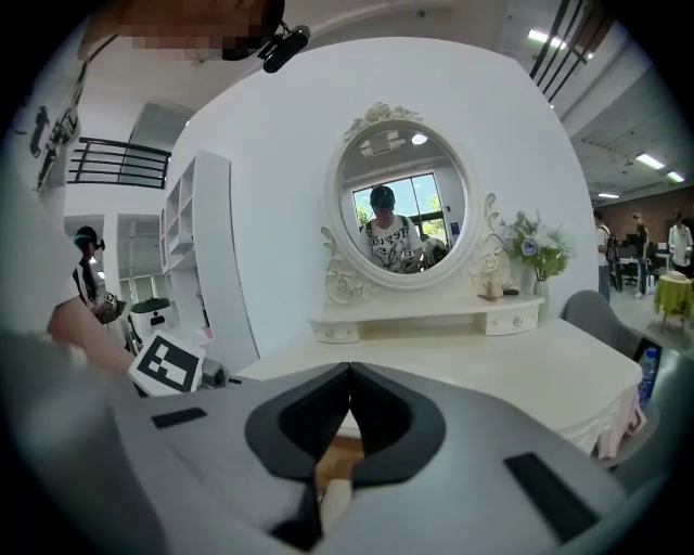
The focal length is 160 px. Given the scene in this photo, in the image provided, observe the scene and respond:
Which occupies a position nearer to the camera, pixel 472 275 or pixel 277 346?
pixel 472 275

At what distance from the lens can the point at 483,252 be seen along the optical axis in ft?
1.407

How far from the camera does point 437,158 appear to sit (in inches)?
18.16

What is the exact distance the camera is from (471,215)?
0.430 m

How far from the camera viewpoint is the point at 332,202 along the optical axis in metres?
0.587

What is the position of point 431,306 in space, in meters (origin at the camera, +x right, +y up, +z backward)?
(0.253, -0.085, -0.472)

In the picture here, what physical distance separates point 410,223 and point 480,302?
1.124 feet

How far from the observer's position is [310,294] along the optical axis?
710mm

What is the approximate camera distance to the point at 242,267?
0.892m

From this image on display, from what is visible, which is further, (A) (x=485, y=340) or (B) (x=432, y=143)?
(B) (x=432, y=143)

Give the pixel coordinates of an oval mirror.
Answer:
(400,199)

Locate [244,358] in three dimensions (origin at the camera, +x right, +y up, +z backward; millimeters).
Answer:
(-665, -508, -882)

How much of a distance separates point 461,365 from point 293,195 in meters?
0.851

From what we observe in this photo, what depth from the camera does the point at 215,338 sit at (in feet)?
2.410

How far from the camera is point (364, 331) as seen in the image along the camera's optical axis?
53.8cm

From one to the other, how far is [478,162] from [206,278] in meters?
1.312

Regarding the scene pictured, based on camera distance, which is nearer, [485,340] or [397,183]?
[485,340]

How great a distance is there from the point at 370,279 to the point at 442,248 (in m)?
0.272
